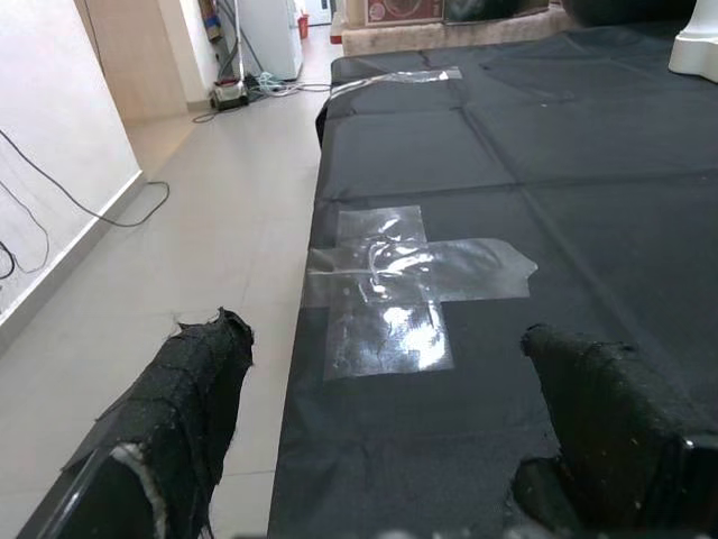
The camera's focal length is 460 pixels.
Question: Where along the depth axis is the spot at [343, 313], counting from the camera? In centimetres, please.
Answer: Around 25.1 centimetres

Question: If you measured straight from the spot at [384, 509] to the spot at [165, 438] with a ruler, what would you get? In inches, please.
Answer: Around 4.7 inches

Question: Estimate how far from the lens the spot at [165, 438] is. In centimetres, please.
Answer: Around 6.4 centimetres

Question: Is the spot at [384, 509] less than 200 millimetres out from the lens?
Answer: Yes

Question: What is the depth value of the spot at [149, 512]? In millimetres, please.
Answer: Around 64 millimetres

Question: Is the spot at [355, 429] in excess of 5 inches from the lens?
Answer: Yes

